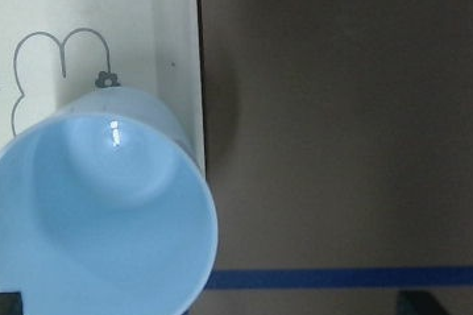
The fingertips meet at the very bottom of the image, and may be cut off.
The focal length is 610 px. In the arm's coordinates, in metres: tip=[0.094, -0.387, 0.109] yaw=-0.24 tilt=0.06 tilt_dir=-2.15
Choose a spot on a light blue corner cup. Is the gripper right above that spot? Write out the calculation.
Light blue corner cup: pixel (98, 231)
Going straight down, the gripper lands at: (210, 250)
Error right in the picture ≈ -0.044 m
Error up in the picture ≈ -0.017 m (as if seen from straight overhead; perspective puts the point's pixel above the landing spot)
Picture right, in the arm's axes = (cos(yaw), sin(yaw)) = (cos(-0.24), sin(-0.24)) = (0.971, -0.238)
Picture up, in the arm's axes = (-sin(yaw), cos(yaw)) = (0.238, 0.971)
Move = error right × picture right + error up × picture up = -0.044 × (0.971, -0.238) + (-0.017) × (0.238, 0.971) = (-0.047, -0.006) m
Goal = tip + move = (0.094, -0.387) + (-0.047, -0.006) = (0.047, -0.393) m
Distance to move = √((-0.047)² + (-0.006)²) = 0.047 m
Lined up (within 0.02 m)? 0.047 ≥ 0.02, so no
